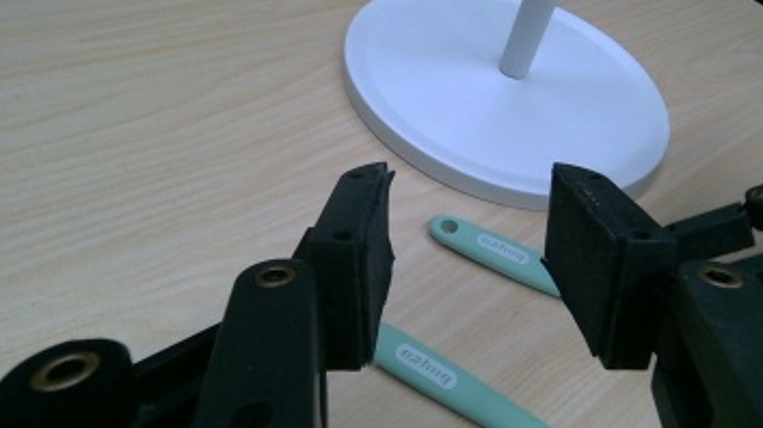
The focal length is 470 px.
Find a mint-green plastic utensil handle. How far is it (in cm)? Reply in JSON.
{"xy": [418, 366], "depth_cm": 17.0}
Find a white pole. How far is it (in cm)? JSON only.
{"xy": [545, 3], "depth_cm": 25.8}
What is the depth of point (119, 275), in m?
0.174
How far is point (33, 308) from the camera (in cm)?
16.1
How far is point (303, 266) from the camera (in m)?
0.075
